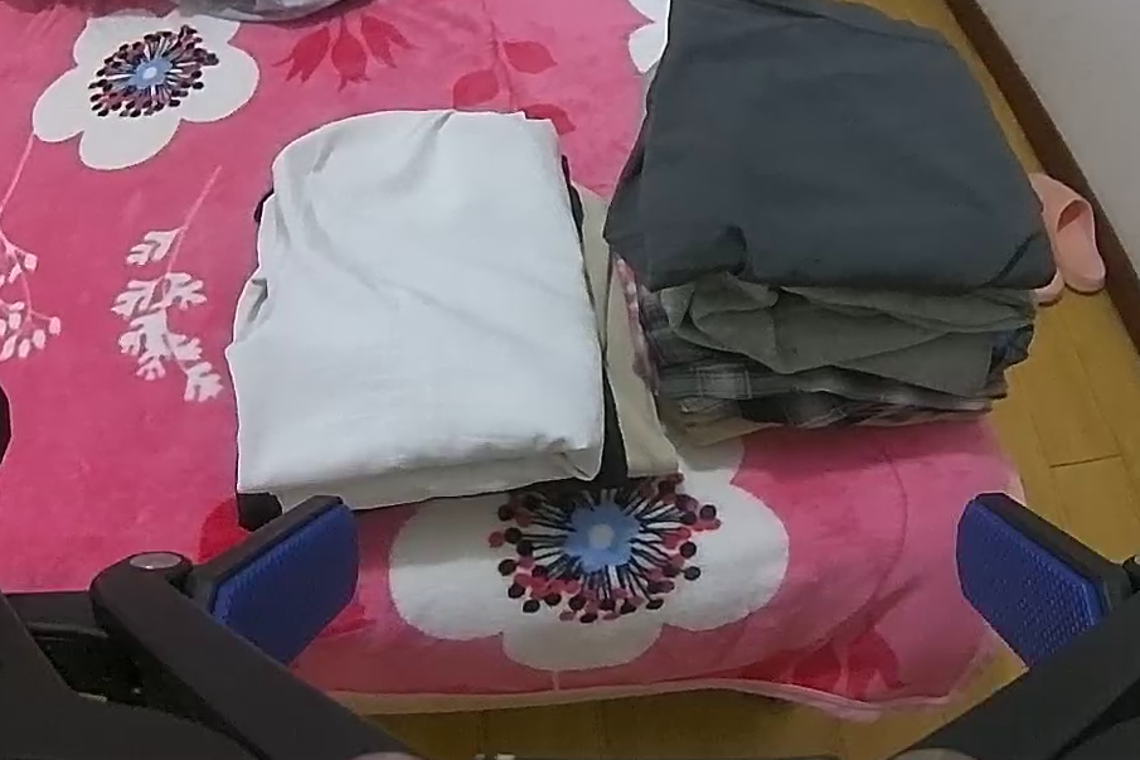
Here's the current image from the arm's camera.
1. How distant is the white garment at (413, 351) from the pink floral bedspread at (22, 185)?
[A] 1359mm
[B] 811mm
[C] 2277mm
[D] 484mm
D
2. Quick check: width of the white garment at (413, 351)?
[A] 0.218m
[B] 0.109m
A
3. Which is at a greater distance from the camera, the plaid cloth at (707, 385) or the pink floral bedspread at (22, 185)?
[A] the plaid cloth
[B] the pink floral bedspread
B
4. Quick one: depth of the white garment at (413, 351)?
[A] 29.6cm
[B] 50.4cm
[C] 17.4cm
B
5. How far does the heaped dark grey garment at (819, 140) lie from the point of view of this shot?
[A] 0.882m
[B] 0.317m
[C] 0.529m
C
